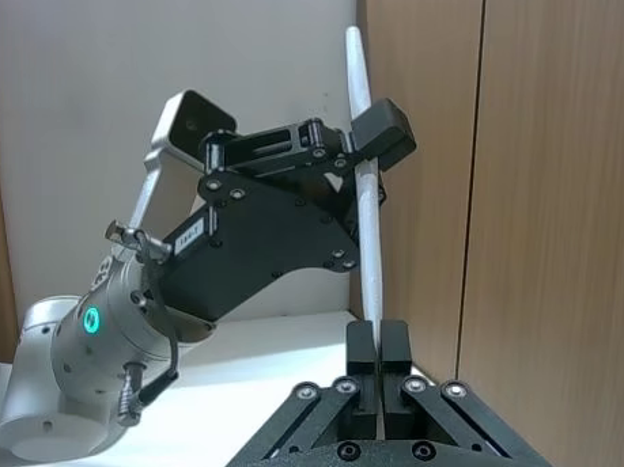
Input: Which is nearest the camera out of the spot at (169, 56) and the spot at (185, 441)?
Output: spot at (185, 441)
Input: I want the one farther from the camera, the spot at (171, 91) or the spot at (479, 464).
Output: spot at (171, 91)
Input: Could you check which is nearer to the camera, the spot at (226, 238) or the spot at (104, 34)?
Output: spot at (226, 238)
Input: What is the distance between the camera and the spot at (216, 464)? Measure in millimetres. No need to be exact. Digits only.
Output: 511
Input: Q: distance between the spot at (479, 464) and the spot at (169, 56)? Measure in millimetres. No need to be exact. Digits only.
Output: 767
